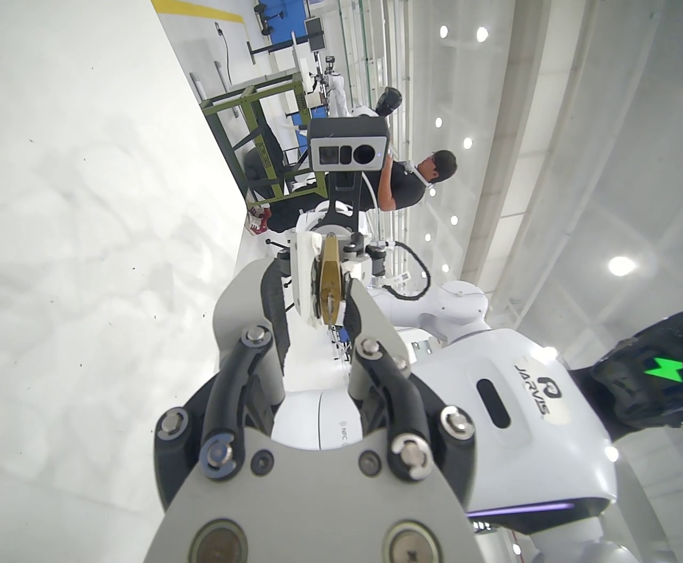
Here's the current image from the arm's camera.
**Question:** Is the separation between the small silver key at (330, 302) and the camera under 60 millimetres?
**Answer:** No.

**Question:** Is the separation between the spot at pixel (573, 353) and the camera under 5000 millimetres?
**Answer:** Yes.

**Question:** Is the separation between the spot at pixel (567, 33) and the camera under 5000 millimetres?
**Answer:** Yes.

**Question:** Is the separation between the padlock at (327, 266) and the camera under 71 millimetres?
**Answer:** No.

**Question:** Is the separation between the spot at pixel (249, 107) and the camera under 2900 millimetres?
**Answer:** Yes.

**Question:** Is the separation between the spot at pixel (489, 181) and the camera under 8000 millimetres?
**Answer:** Yes.

